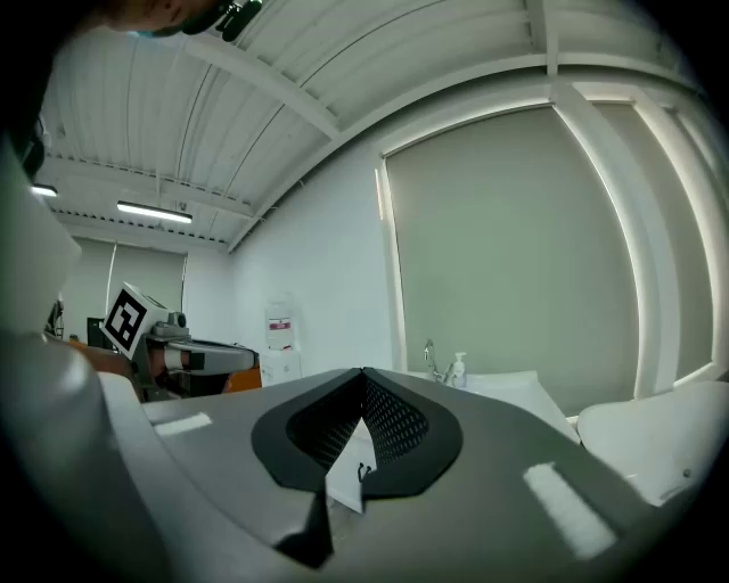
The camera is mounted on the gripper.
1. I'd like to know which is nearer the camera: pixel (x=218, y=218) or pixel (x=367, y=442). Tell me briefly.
Pixel (x=367, y=442) is nearer.
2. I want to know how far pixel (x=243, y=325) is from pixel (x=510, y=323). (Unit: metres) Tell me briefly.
About 3.62 metres apart.
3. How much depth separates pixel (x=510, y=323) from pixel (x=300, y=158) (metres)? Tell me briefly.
My estimate is 0.83 metres.
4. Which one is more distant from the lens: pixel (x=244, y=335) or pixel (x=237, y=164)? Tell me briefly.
Pixel (x=244, y=335) lies farther out.
